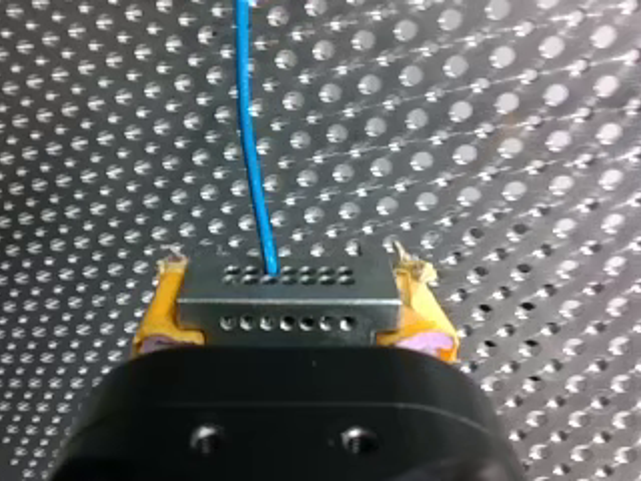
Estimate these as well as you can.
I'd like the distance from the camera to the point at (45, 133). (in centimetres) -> Its depth is about 36.1 centimetres.
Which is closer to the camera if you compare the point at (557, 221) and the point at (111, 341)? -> The point at (557, 221) is closer to the camera.
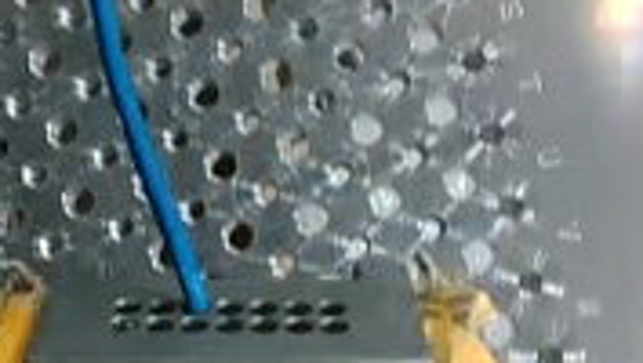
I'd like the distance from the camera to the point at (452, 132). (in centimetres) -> Its depth is about 29.9 centimetres.
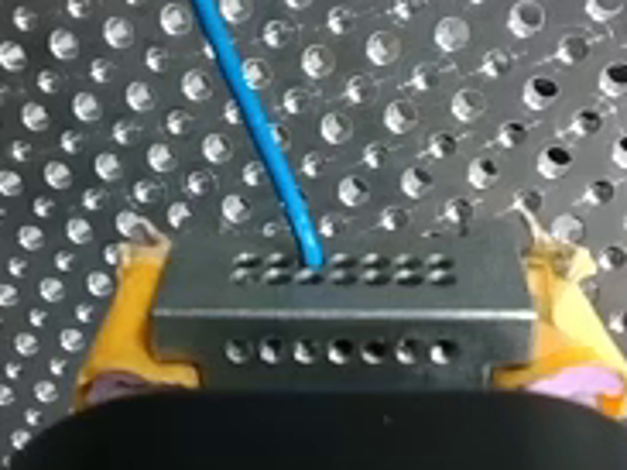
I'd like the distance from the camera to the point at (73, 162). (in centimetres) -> Its depth is about 33.3 centimetres.
